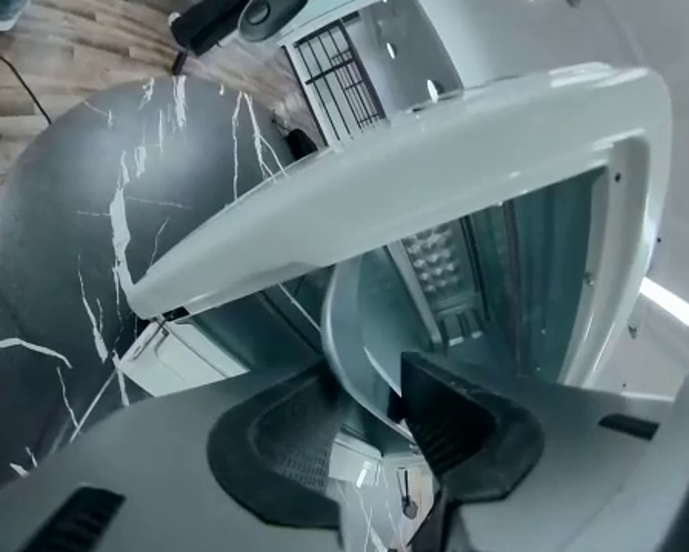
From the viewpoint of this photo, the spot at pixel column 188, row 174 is 0.184 m away.
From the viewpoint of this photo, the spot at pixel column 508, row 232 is 0.122 m away.
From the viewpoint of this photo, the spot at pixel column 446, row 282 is 0.378 m away.
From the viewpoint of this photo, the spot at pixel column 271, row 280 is 0.082 m away.
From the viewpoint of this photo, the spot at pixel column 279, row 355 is 0.188 m away.
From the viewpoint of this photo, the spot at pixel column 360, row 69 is 2.554 m away.
